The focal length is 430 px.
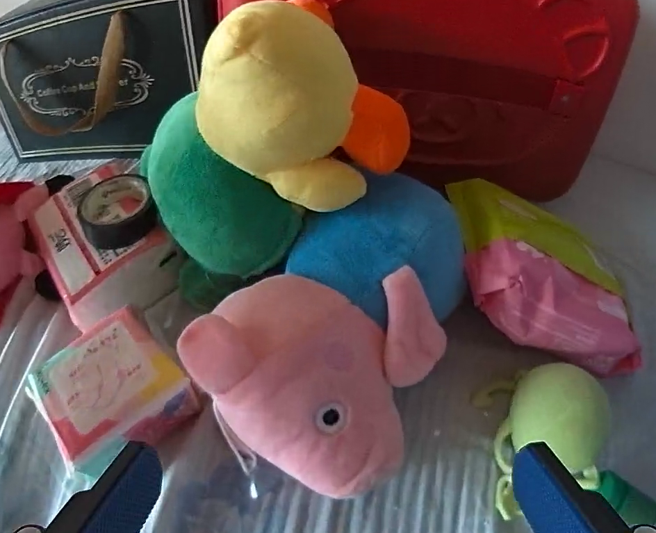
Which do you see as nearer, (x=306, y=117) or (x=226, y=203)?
(x=306, y=117)

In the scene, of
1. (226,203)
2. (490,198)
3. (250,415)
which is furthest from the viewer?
(490,198)

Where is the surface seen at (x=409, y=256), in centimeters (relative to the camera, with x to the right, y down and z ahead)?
(4.0, -0.5, 20.9)

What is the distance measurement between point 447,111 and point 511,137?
0.189 ft

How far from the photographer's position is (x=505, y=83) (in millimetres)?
267

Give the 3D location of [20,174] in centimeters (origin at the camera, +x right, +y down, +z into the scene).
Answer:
(-31.4, -10.5, 35.3)

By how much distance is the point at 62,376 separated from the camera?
7.53 inches

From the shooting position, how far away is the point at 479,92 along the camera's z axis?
0.273m

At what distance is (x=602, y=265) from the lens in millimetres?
253

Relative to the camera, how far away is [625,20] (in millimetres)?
210

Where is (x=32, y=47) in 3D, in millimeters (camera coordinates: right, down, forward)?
(-254, -199, 272)

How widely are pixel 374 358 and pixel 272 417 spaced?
0.055m

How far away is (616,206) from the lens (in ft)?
1.130

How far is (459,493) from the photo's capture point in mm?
190

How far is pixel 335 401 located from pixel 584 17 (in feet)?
0.955

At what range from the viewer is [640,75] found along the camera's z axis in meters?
0.355

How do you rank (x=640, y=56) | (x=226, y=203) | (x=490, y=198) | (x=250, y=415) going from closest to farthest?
1. (x=250, y=415)
2. (x=226, y=203)
3. (x=490, y=198)
4. (x=640, y=56)

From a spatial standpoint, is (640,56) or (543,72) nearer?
(543,72)

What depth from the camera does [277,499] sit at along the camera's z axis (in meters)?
0.192

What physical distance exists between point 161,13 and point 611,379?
405 mm

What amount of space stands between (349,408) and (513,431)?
0.090m

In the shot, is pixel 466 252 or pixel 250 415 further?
pixel 466 252

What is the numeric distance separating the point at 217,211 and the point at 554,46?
0.811ft
